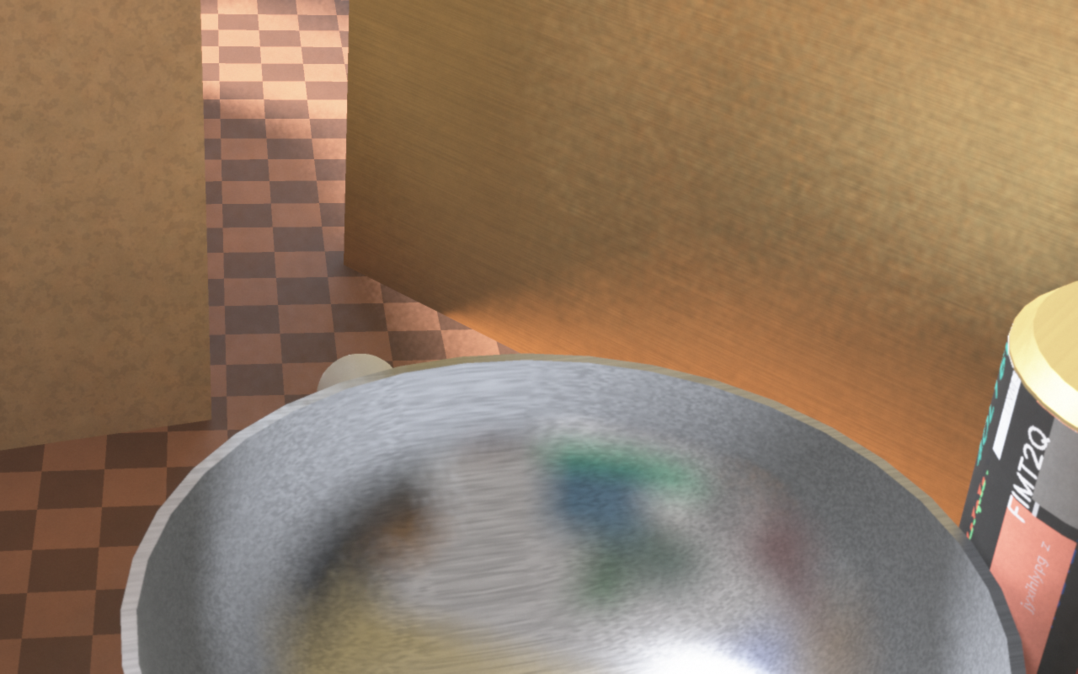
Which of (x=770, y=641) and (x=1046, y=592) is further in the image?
(x=770, y=641)

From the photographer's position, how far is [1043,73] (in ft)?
1.327

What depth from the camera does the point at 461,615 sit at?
429 mm

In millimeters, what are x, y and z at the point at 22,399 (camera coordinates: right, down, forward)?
(-139, 17, 481)

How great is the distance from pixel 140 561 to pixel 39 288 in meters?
0.131

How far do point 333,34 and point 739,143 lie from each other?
0.315 meters

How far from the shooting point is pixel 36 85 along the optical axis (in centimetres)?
43.6

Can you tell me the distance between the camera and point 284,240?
0.594m

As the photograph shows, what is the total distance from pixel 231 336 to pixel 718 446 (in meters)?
0.179

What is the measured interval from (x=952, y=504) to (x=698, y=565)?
7.9 cm

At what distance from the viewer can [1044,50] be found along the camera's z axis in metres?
0.402

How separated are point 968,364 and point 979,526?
2.93 inches

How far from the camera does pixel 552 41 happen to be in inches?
19.35

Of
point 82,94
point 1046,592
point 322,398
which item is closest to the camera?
point 1046,592

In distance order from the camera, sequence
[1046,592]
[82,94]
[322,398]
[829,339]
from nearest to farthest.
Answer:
1. [1046,592]
2. [322,398]
3. [82,94]
4. [829,339]

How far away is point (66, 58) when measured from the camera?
43.5 centimetres

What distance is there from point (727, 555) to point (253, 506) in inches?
4.49

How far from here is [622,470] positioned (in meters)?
0.439

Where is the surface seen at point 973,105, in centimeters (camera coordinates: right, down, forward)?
(10.2, -5.4, 41.9)

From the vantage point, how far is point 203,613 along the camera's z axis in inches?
15.08

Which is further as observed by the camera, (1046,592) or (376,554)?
(376,554)

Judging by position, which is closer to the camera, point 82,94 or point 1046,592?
point 1046,592

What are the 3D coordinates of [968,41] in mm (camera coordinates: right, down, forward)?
(99, -68, 413)
